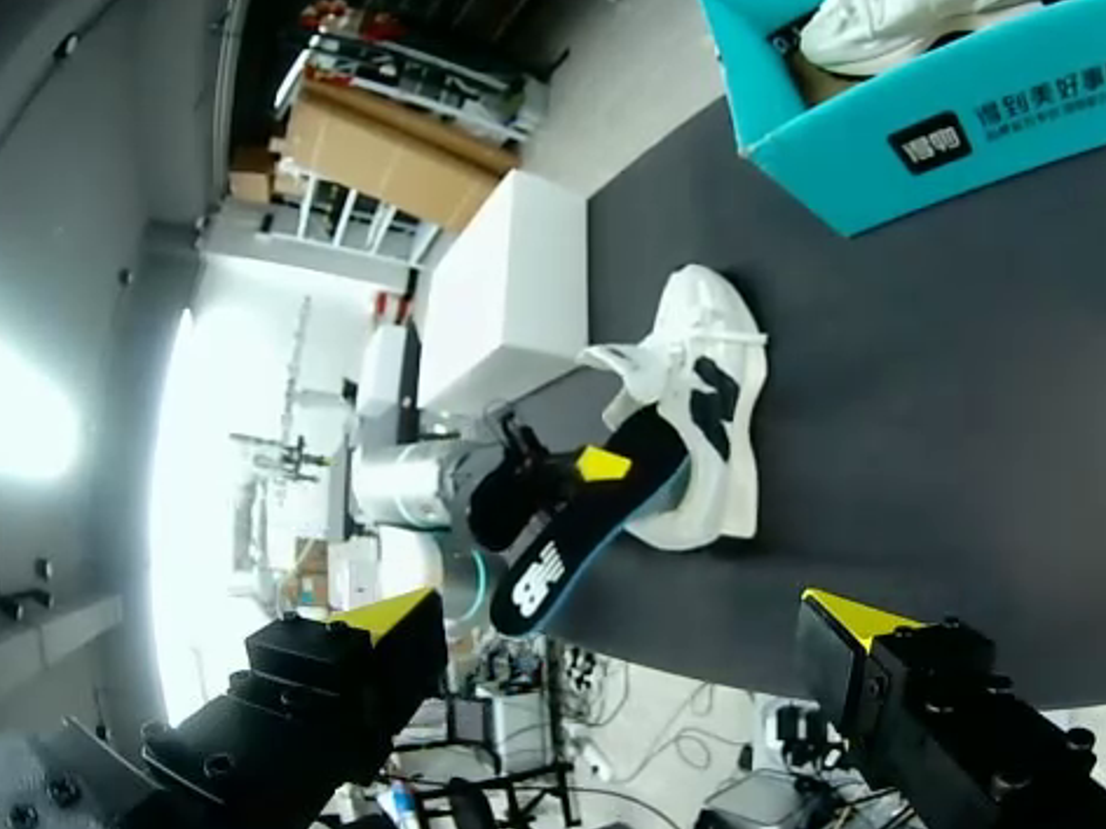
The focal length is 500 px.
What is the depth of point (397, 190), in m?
3.22
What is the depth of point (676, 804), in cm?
136.3
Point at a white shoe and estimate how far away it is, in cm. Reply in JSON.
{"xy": [701, 361], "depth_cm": 44.9}
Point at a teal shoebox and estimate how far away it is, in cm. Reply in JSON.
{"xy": [940, 111], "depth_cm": 23.1}
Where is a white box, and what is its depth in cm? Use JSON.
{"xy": [509, 293], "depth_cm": 63.9}
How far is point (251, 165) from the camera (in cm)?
323.3
